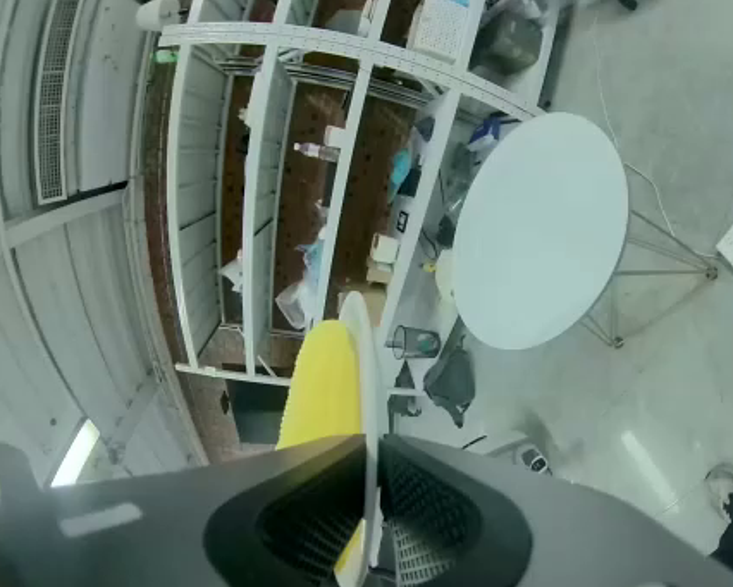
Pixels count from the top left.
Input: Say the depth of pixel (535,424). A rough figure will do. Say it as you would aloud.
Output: ninety-six centimetres
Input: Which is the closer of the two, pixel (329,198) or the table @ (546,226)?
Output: the table @ (546,226)
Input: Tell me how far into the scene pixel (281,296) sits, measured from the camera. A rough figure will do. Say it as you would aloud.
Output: one hundred fifty-six centimetres
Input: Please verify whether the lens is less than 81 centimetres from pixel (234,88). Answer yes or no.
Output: no
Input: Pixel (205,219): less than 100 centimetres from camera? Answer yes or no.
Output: no
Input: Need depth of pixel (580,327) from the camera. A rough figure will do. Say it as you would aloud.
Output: eighty-five centimetres
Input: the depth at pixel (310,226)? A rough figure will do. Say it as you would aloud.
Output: one hundred eighty-eight centimetres
